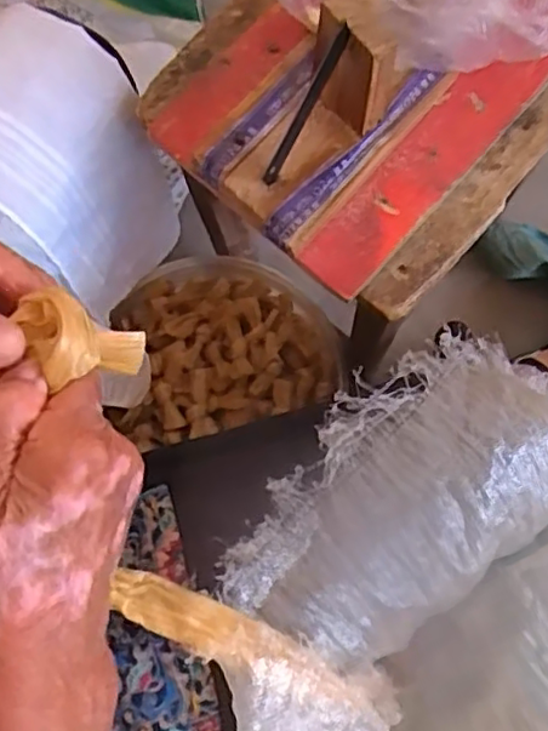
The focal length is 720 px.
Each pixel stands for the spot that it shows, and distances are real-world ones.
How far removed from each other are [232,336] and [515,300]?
1.354 ft

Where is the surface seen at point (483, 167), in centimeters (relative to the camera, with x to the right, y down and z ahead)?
(13.5, -12.8, 44.8)

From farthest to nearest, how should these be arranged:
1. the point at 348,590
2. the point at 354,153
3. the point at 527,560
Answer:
1. the point at 527,560
2. the point at 354,153
3. the point at 348,590

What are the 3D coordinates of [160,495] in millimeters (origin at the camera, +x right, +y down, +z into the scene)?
(-61, 70, 406)

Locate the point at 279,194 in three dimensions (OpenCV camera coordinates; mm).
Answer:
(4, -102, 421)

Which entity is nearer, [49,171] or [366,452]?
[366,452]

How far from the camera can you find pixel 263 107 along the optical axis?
1.405 ft

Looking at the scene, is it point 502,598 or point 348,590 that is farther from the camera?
point 502,598

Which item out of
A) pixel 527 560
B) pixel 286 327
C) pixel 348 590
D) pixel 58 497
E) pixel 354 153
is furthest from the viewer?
pixel 286 327

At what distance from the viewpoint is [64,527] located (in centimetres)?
25.3

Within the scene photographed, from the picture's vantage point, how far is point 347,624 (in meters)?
0.366

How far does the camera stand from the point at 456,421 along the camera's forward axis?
0.389 metres

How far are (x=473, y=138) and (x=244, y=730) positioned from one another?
0.359 metres

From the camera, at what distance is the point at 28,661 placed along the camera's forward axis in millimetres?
255

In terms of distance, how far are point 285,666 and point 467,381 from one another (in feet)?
0.585

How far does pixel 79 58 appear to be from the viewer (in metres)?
0.449

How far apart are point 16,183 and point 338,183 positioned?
0.194 m

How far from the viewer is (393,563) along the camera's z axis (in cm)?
37.2

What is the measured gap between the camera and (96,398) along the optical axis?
27.7cm

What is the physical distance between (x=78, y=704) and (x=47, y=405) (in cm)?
10.6

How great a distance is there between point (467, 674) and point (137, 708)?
0.257 metres

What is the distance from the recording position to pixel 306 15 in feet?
1.421

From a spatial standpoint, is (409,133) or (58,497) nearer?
(58,497)
